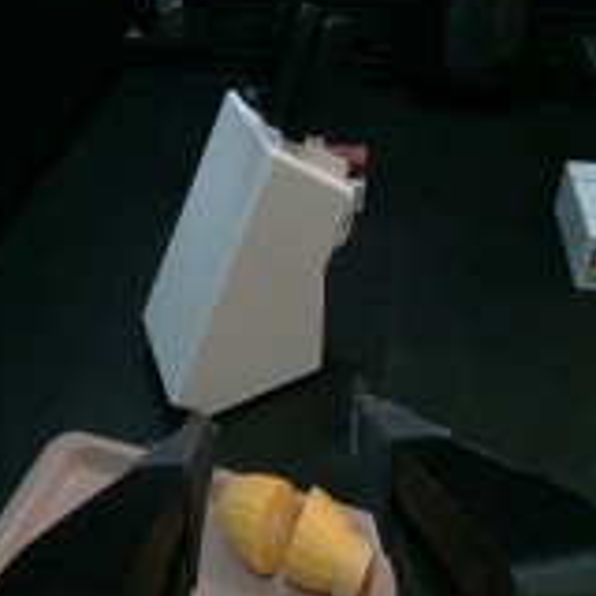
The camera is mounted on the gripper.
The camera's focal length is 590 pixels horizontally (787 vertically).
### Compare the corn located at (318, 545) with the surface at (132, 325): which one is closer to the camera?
The corn located at (318, 545).

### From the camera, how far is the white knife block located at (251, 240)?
32.9 cm.

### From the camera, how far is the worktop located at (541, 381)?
40.0 cm.

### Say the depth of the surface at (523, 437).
37.0 cm.

